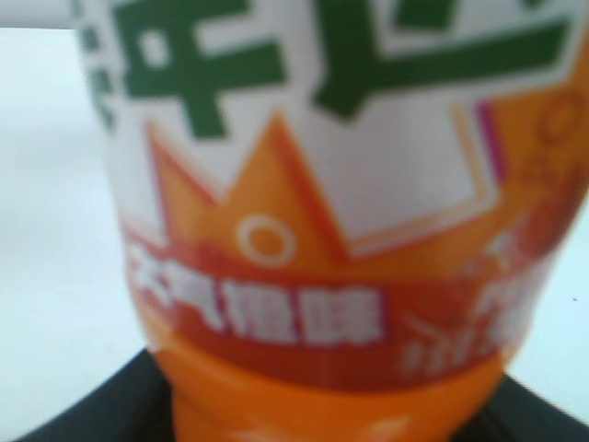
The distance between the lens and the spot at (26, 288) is 18.3 centimeters.
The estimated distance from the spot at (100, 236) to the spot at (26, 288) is 3.9 centimeters.
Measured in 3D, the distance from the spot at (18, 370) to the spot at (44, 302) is 3.1 centimeters.
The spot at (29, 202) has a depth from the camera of 22.9 centimeters.
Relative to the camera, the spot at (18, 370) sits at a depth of 15.4 centimeters.
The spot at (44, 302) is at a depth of 17.8 centimeters.
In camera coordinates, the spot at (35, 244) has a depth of 20.4 centimeters.
